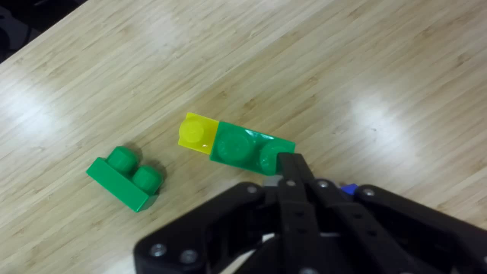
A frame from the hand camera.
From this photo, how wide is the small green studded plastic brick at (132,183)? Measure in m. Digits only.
0.041
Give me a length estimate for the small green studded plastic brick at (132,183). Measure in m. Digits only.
0.062
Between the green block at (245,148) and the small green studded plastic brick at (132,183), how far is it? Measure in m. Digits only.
0.123
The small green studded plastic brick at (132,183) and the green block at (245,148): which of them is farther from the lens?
small green studded plastic brick
